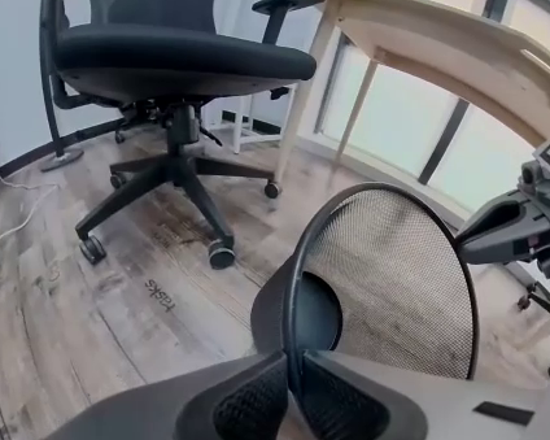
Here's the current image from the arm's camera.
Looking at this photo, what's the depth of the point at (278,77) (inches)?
14 inches.
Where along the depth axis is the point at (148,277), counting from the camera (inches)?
Somewhere near 16 inches.
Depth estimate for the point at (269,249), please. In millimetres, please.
Maybe 547 millimetres.
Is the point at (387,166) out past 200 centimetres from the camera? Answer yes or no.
No.
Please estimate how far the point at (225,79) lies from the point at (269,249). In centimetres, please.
Looks like 41 centimetres.
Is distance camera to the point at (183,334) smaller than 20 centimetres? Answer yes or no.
No.
